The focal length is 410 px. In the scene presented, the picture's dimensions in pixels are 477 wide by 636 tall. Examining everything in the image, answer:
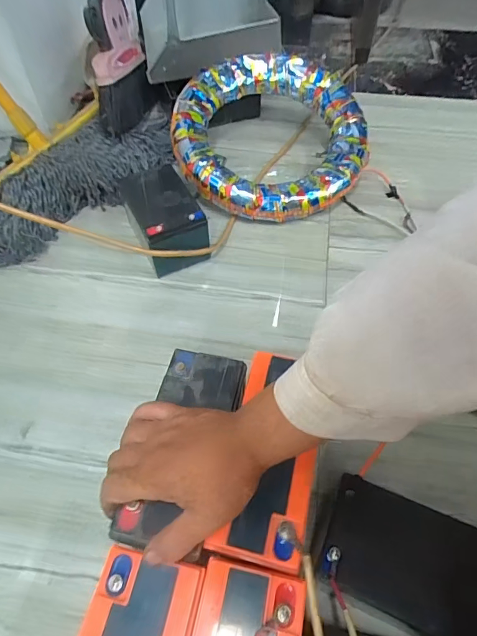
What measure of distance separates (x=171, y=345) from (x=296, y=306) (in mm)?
211

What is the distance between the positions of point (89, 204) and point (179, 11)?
623 millimetres

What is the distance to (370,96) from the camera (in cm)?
103.6

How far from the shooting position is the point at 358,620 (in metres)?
0.44

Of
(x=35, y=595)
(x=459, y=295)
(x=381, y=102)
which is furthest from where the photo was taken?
(x=381, y=102)

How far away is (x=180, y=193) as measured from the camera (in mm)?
690

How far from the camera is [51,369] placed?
0.61m

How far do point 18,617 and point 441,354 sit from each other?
0.51m

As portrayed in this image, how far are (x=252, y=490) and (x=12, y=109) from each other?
83.7cm

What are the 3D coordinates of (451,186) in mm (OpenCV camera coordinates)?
(426, -263, 828)

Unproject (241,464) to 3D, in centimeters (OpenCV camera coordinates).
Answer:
(0.2, 10.7, 29.9)

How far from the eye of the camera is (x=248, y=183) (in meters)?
0.76

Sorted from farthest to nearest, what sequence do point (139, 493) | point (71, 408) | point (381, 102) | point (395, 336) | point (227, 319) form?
1. point (381, 102)
2. point (227, 319)
3. point (71, 408)
4. point (139, 493)
5. point (395, 336)

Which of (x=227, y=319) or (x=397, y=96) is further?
(x=397, y=96)

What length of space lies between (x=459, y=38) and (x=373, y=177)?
0.75 metres

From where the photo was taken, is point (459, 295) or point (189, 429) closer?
point (459, 295)

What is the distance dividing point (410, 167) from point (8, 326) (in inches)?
32.73

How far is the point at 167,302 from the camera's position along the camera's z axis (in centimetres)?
68.4

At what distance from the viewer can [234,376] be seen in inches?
16.22

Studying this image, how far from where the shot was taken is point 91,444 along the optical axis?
0.55 meters

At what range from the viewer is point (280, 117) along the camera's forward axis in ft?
3.29

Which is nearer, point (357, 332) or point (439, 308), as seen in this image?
point (439, 308)

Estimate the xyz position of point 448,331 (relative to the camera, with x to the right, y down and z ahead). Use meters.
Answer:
(0.109, 0.007, 0.213)
